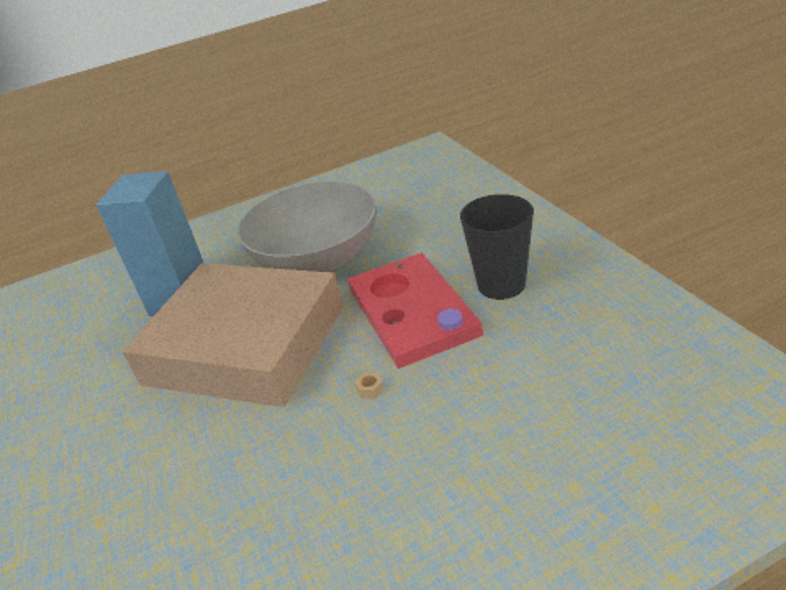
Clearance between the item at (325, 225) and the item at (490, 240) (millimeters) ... 136 mm
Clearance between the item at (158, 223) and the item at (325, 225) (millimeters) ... 56 mm
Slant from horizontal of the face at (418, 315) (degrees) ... 0 degrees
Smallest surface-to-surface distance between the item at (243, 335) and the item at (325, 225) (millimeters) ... 10 mm
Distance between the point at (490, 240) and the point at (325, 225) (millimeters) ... 318 mm
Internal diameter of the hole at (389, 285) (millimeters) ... 49 mm
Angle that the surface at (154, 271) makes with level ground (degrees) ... 90 degrees
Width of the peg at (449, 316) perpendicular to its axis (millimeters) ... 27 mm
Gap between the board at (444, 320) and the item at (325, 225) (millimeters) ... 25 mm
